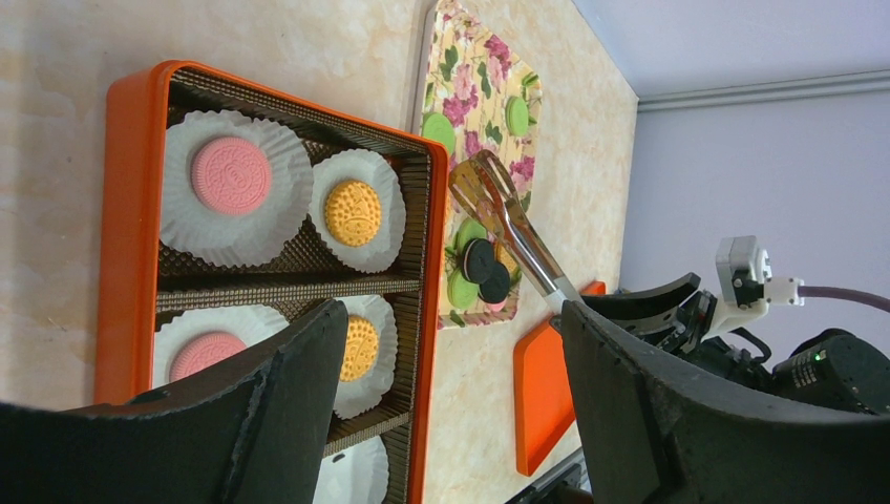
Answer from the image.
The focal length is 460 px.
Prompt: With the origin at the black cookie at 477,263 and x increasing to the left in the image, is the paper liner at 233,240's x coordinate positive or negative?
Response: positive

Prompt: If the wrist camera rolled 180 degrees about its lens axis, on which side of the black cookie at 477,263 would the paper liner appear, right or left?
Response: right

